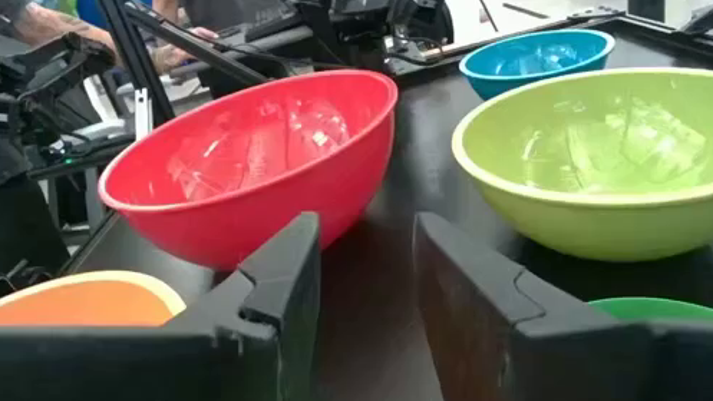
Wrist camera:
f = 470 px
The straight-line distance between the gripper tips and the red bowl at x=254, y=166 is 14 inches.
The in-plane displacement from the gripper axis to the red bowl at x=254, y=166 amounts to 3 inches to the left and 4 inches down.
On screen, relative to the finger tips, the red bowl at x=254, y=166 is higher.
